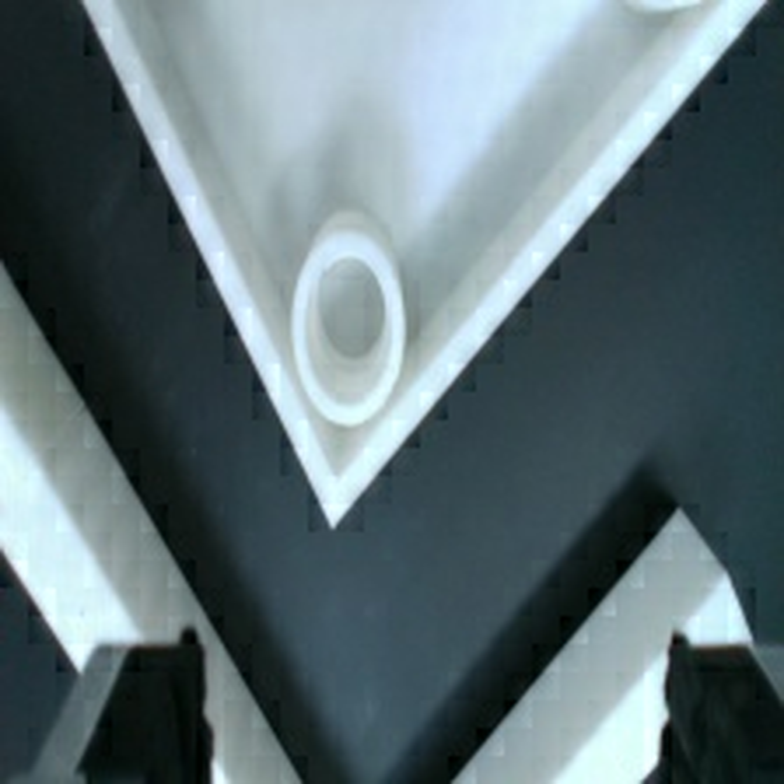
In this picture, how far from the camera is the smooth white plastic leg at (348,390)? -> Roughly 6.7 inches
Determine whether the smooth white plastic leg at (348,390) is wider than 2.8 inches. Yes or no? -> No
